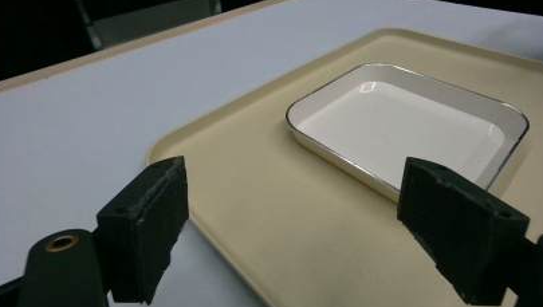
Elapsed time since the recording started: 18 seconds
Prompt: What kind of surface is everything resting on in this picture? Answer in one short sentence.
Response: Everything is resting on a pale, flat tabletop.

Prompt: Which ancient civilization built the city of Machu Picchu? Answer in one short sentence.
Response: Machu Picchu was built by the Inca.

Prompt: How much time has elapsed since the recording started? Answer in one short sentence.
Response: 18 seconds have elapsed since the recording started.

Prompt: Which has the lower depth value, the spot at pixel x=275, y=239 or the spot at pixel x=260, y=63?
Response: the spot at pixel x=275, y=239

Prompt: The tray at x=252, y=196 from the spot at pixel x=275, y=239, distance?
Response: roughly 3.8 cm

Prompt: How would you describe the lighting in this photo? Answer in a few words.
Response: Dim and soft, with dark corners

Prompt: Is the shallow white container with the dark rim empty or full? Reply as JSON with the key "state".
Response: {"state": "empty"}

